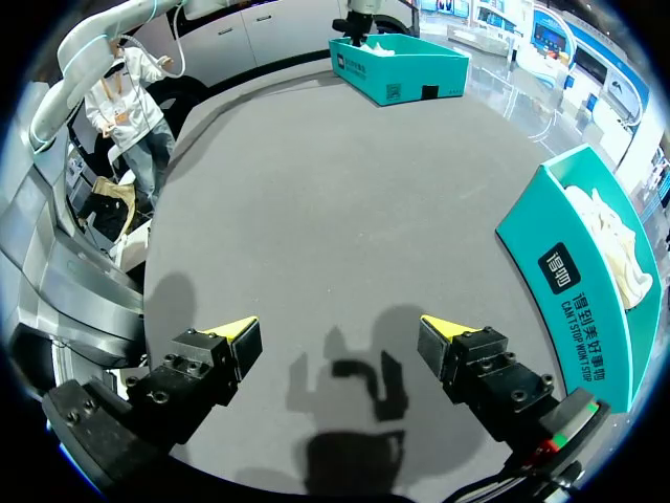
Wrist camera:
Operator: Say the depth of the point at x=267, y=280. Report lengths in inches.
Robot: Close to 11.3 inches.
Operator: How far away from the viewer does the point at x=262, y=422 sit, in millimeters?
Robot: That's 192 millimeters.
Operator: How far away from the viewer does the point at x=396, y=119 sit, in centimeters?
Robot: 44.0 centimeters or so.
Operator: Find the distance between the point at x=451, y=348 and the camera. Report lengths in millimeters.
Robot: It's 79 millimeters away.
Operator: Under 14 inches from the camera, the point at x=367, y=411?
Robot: yes
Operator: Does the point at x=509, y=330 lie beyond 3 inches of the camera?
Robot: yes
